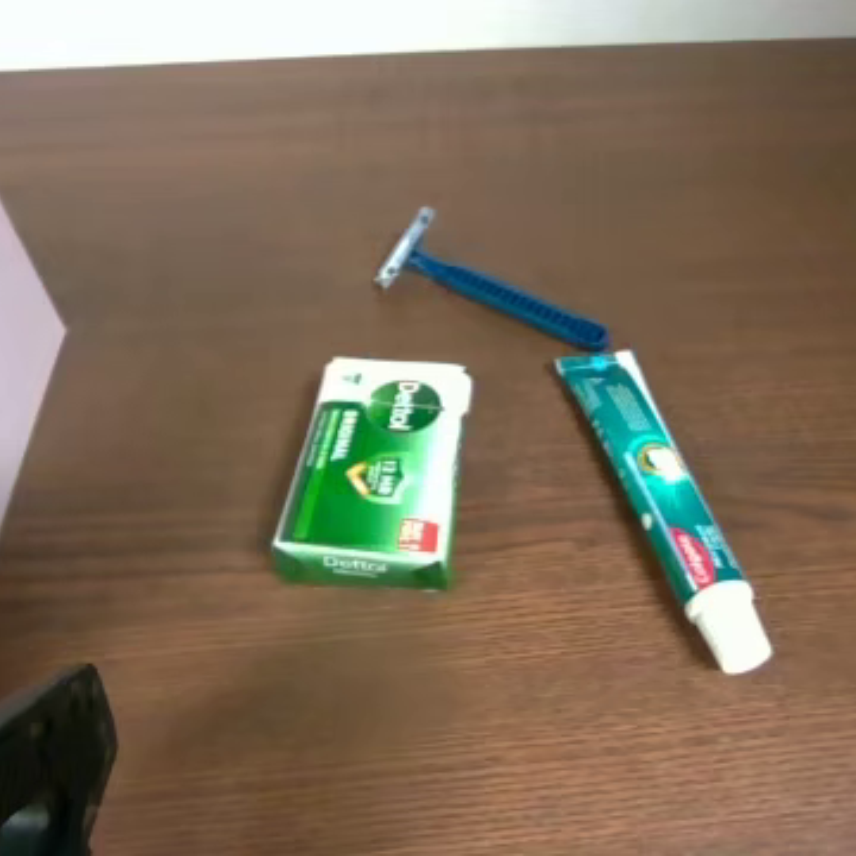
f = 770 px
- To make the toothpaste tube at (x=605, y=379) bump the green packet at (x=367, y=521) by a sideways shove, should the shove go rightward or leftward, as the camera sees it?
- Leftward
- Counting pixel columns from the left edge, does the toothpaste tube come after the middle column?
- Yes
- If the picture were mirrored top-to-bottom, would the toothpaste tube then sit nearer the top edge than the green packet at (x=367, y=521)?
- No
